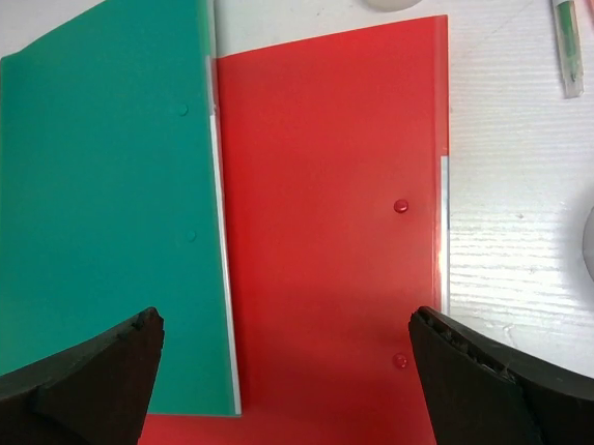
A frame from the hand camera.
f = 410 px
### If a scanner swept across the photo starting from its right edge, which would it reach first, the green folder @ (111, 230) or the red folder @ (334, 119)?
the red folder

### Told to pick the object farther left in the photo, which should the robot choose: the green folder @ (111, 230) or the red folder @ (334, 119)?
the green folder

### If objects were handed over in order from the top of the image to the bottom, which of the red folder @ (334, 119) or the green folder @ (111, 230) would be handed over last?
the green folder

